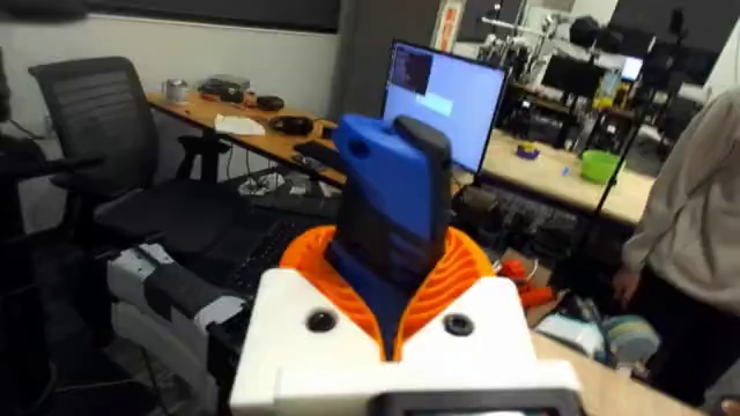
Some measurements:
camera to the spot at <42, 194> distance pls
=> 80.9 in
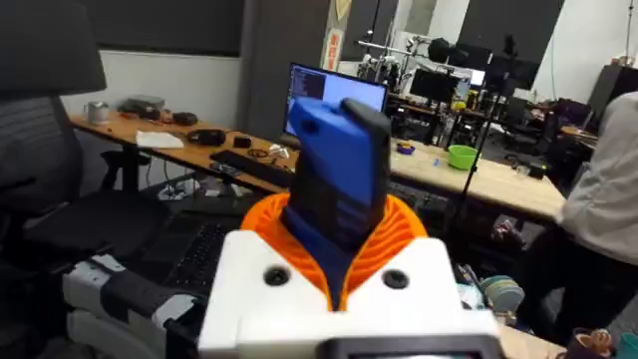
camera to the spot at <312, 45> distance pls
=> 119.7 in
